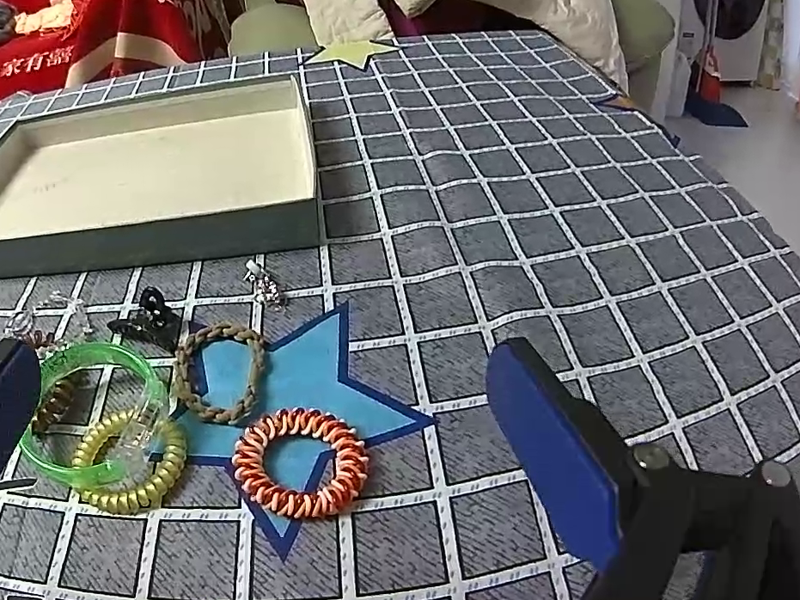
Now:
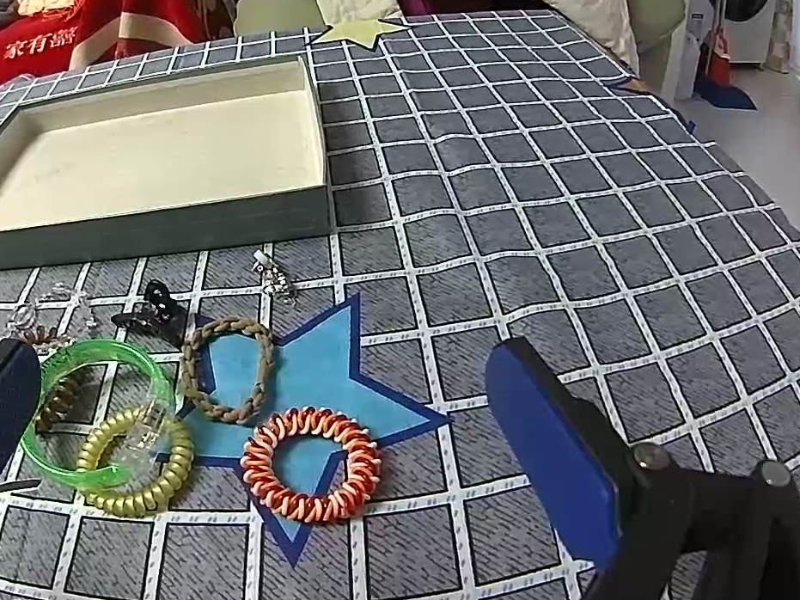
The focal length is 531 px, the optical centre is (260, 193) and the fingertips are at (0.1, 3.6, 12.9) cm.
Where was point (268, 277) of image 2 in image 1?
[259, 286]
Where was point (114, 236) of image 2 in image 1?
[110, 246]
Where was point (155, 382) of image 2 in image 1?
[150, 384]
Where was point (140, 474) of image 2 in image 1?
[134, 472]
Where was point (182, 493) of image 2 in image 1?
[175, 491]
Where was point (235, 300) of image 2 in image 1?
[228, 308]
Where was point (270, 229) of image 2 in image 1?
[261, 240]
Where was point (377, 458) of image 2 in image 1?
[364, 456]
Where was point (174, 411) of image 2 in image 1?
[167, 412]
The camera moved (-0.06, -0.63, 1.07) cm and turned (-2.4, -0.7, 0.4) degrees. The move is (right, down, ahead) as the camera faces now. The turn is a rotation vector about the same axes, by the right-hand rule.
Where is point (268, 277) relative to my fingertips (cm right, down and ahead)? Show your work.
Match in image 1: (259, 286)
Lens distortion: small
Corrected for the turn = (259, 286) rotated by (2.4, 0.7, -0.4) degrees = (266, 263)
Disparity in y = 263 − 277 = -14 px
Pixels from centre = 263 − 193 = 70 px
Depth = (focal length × move down − pixels from centre × move ahead) / disparity = (531 × (-0.63) − 70 × 1.07) / (-14) = (-334.53 − 74.9) / (-14) = -409.43 / (-14) = 29.2 cm
Right of the camera = (x − centre x) × depth / focal length = (268 − 260) × 29.2 / 531 = 0.4 cm
Down from the camera = (y − centre y) × depth / focal length = (277 − 193) × 29.2 / 531 = 4.6 cm
From the fingertips = (right, down, depth) − fingertips = (0.4, 4.6, 29.2) − (0.1, 3.6, 12.9) = (0.3, 1.0, 16.3) cm
Between the fingers? no
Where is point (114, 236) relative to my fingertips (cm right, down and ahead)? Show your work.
Match in image 1: (110, 246)
Lens distortion: small
Corrected for the turn = (110, 246) rotated by (2.4, 0.7, -0.4) degrees = (118, 224)
Disparity in y = 224 − 236 = -12 px
Pixels from centre = 224 − 193 = 31 px
Depth = (focal length × move down − pixels from centre × move ahead) / disparity = (531 × (-0.63) − 31 × 1.07) / (-12) = (-334.53 − 33.17) / (-12) = -367.7 / (-12) = 30.6 cm
Right of the camera ≈ -8.7 cm
Down from the camera ≈ 2.6 cm
From the fingertips = (right, down, depth) − fingertips = (-8.7, 2.6, 30.6) − (0.1, 3.6, 12.9) = (-8.8, -1.0, 17.7) cm
Between the fingers? no
